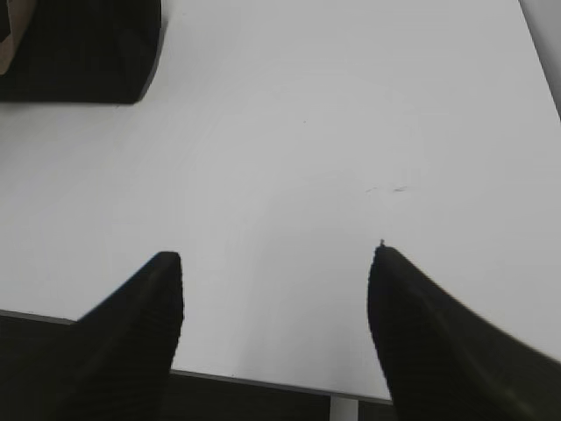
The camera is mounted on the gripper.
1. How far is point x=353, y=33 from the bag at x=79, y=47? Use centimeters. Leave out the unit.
30.0
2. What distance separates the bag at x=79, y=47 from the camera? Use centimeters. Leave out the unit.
40.9
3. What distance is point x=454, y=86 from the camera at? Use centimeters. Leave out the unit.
46.9
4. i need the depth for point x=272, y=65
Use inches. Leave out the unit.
18.9
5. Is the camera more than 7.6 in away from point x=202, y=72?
yes
